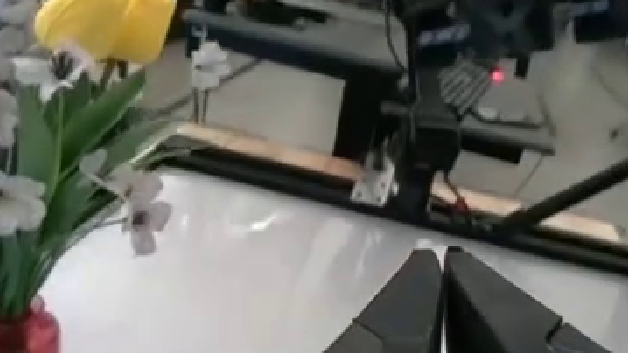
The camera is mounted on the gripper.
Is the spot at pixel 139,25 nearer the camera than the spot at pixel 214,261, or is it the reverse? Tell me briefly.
The spot at pixel 139,25 is nearer.
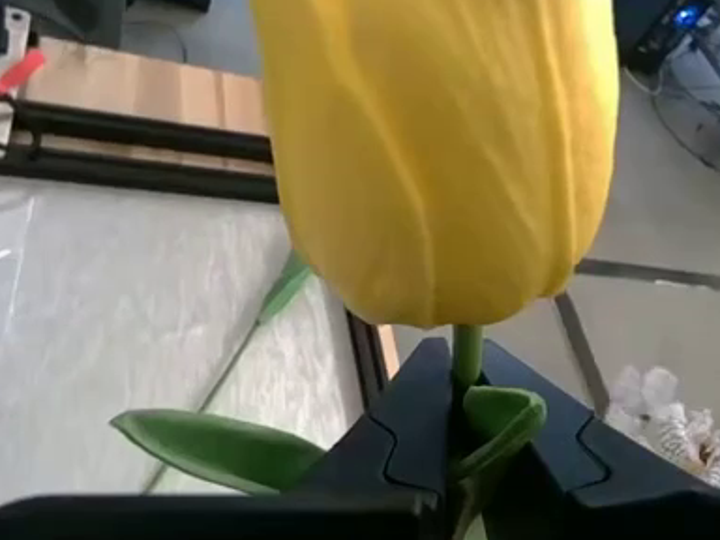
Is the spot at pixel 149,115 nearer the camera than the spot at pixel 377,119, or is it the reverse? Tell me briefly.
The spot at pixel 377,119 is nearer.
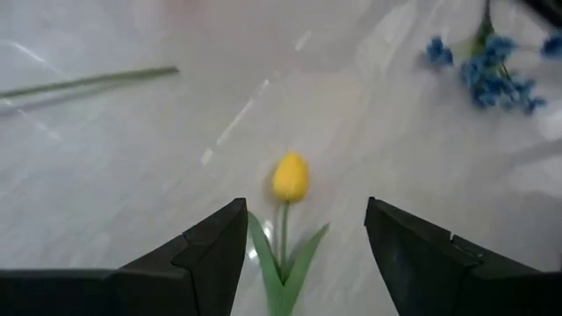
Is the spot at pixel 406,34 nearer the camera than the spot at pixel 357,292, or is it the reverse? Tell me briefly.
The spot at pixel 357,292 is nearer.
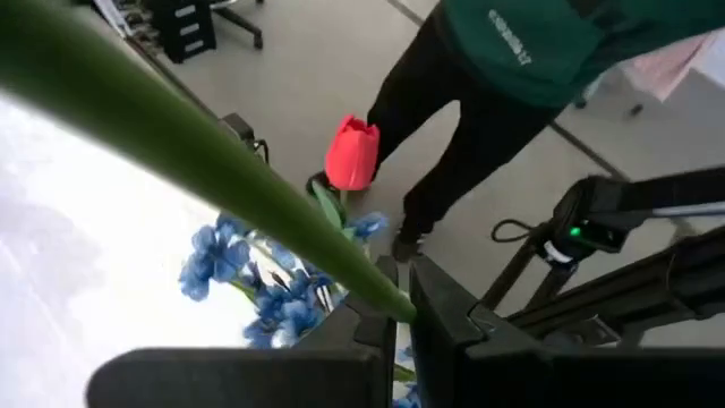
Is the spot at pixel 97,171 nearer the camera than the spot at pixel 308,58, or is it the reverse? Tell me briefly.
The spot at pixel 97,171 is nearer.
